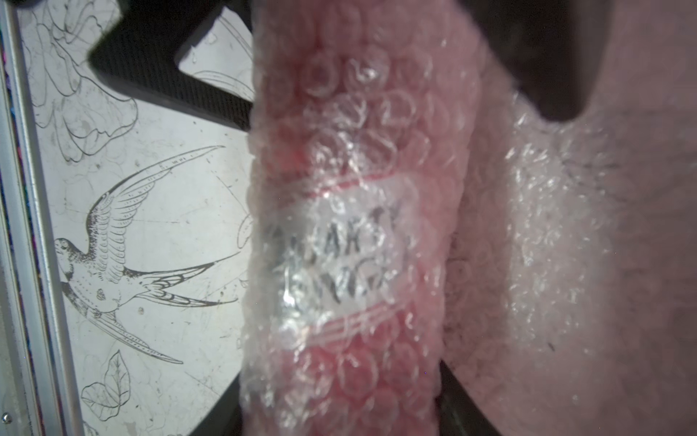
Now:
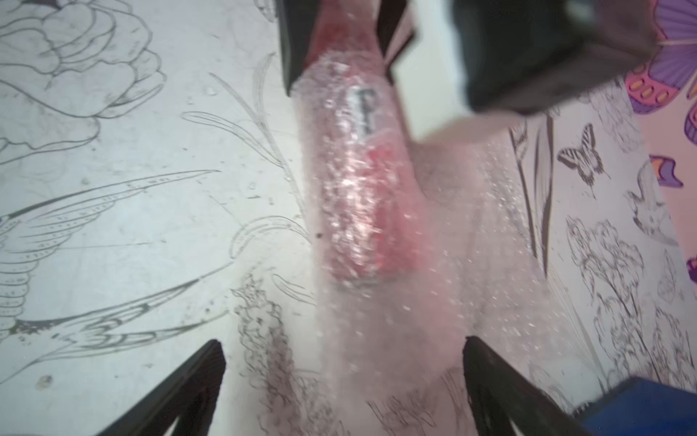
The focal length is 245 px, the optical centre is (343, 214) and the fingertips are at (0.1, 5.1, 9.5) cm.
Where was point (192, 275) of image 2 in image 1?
[209, 258]
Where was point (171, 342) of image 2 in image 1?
[199, 311]
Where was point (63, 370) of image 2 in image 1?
[147, 306]
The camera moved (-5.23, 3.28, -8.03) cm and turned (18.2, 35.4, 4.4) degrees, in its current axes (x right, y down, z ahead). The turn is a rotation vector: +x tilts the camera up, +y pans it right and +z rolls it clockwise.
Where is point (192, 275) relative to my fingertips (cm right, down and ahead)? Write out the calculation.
In image 1: (209, 258)
Lens distortion: small
Without the rotation = (209, 258) rotated by (-18.2, -35.4, -4.4) degrees = (-249, 502)
Disparity in x = -249 - 192 = -441 px
Pixels from centre = -249 - 343 = -592 px
Depth = (focal length · move right - pixels from centre · move ahead) / disparity = (245 · (-5.23) - (-592) · (-8.03)) / (-441) = (-1281.35 - 4753.76) / (-441) = -6035.11 / (-441) = 13.7 cm
Right of the camera ≈ -8.5 cm
Down from the camera ≈ 3.2 cm
From the fingertips = (right, down, depth) - fingertips = (-8.5, 3.2, 13.7) - (0.1, 5.1, 9.5) = (-8.6, -1.9, 4.2) cm
Between the fingers? no
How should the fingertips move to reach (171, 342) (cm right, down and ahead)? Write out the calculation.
In image 1: (199, 311)
Lens distortion: small
Without the rotation = (199, 311) rotated by (-18.2, -35.4, -4.4) degrees = (-399, 732)
Disparity in x = -399 - 171 = -570 px
Pixels from centre = -399 - 343 = -742 px
Depth = (focal length · move right - pixels from centre · move ahead) / disparity = (245 · (-5.23) - (-742) · (-8.03)) / (-570) = (-1281.35 - 5958.26) / (-570) = -7239.61 / (-570) = 12.7 cm
Right of the camera ≈ -8.9 cm
Down from the camera ≈ 6.2 cm
From the fingertips = (right, down, depth) - fingertips = (-8.9, 6.2, 12.7) - (0.1, 5.1, 9.5) = (-9.0, 1.1, 3.2) cm
Between the fingers? no
